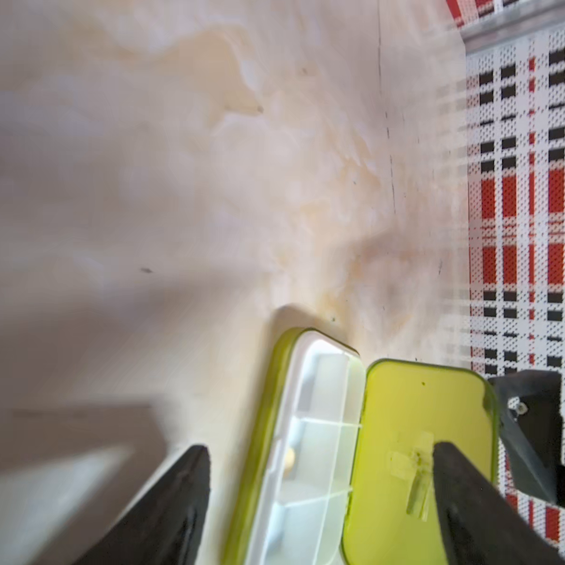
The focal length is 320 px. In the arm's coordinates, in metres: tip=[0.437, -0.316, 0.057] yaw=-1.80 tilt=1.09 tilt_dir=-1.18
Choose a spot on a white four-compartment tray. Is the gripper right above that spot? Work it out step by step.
White four-compartment tray: at (303, 441)
Where the gripper would land: (227, 431)
Error right in the picture ≈ 0.045 m
Error up in the picture ≈ -0.018 m
Picture right, in the arm's axes = (cos(yaw), sin(yaw)) = (cos(-1.80), sin(-1.80)) = (-0.227, -0.974)
Picture up, in the arm's axes = (-sin(yaw), cos(yaw)) = (0.974, -0.227)
Move = error right · picture right + error up · picture up = 0.045 · (-0.227, -0.974) + (-0.018) · (0.974, -0.227) = (-0.028, -0.040) m
Target = tip + move = (0.437, -0.316) + (-0.028, -0.040) = (0.409, -0.356) m
Length of the move = √((-0.028)² + (-0.040)²) = 0.049 m
Lined up (within 0.02 m)? 0.049 ≥ 0.02, so no
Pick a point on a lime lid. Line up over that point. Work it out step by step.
Lime lid: at (415, 417)
Where the gripper would land: (227, 431)
Error right in the picture ≈ 0.091 m
Error up in the picture ≈ -0.014 m, after correcting for the viewing angle (in raw pixels, the point is above the landing spot)
Picture right, in the arm's axes = (cos(yaw), sin(yaw)) = (cos(-1.80), sin(-1.80)) = (-0.227, -0.974)
Picture up, in the arm's axes = (-sin(yaw), cos(yaw)) = (0.974, -0.227)
Move = error right · picture right + error up · picture up = 0.091 · (-0.227, -0.974) + (-0.014) · (0.974, -0.227) = (-0.034, -0.085) m
Target = tip + move = (0.437, -0.316) + (-0.034, -0.085) = (0.403, -0.401) m
Length of the move = √((-0.034)² + (-0.085)²) = 0.092 m
Lined up already (within 0.02 m)? 0.092 ≥ 0.02, so no
